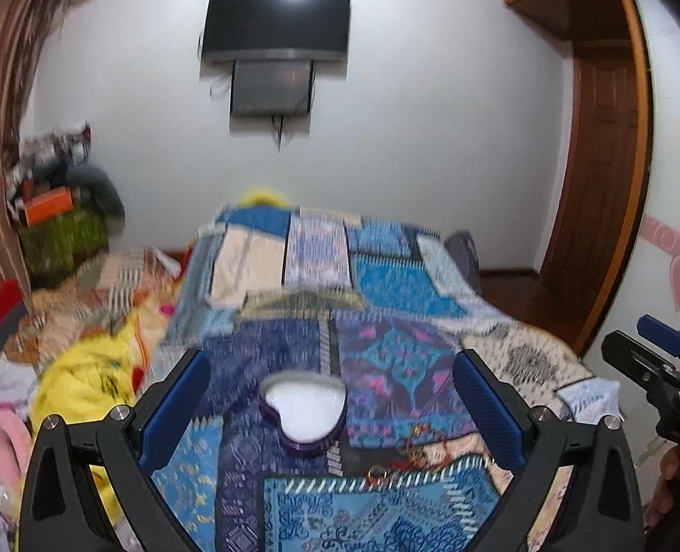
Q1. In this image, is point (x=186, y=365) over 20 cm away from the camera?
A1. No.

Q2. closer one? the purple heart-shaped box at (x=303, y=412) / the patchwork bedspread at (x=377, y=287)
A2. The purple heart-shaped box.

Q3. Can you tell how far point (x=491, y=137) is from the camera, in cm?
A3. 148.2 cm.

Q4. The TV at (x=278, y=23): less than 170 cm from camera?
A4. Yes.

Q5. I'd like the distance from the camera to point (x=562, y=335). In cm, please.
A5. 141.5 cm.

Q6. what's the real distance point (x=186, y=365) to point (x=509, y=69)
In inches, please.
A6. 84.5 in.

